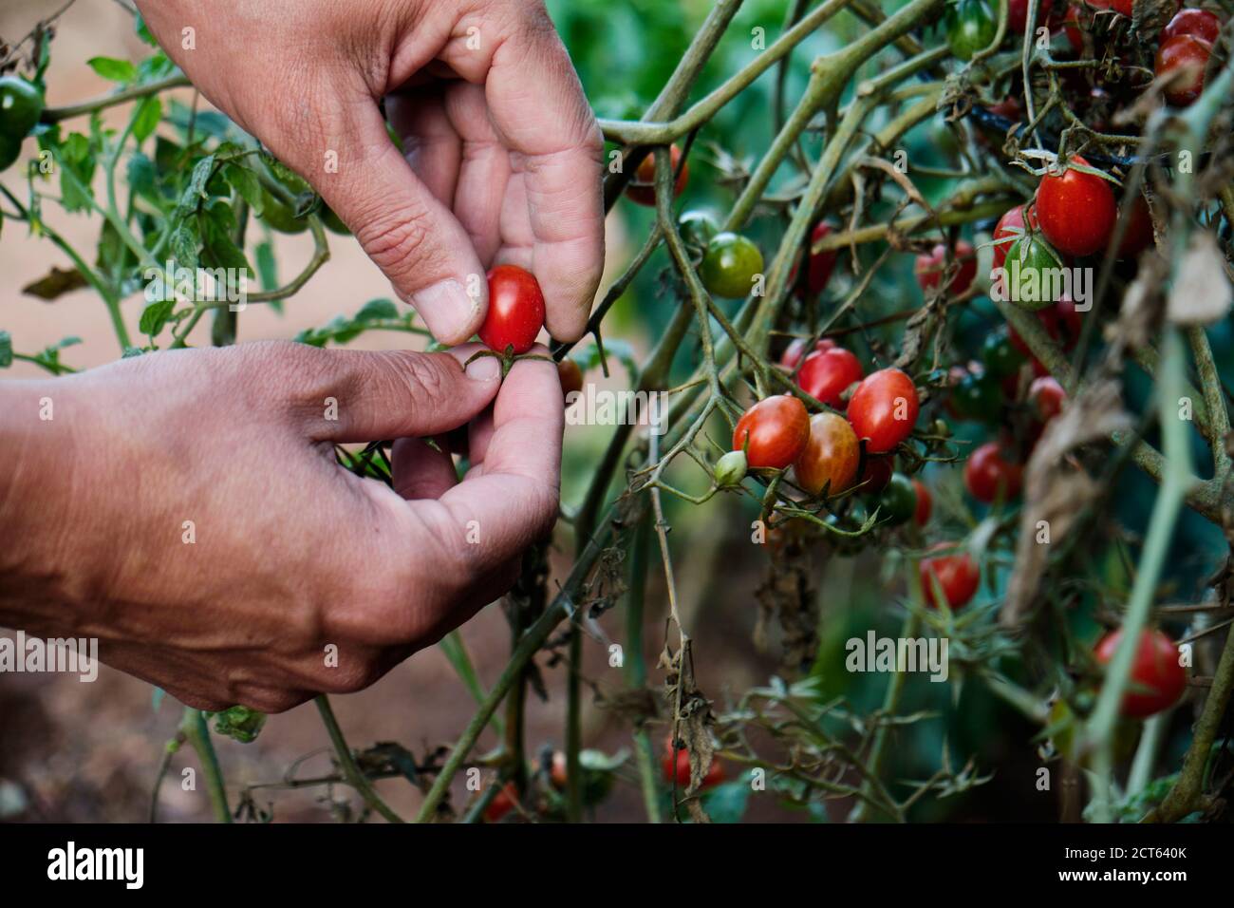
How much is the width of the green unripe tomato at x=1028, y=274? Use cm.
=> 1.8
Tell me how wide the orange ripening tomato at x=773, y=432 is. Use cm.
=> 2.0
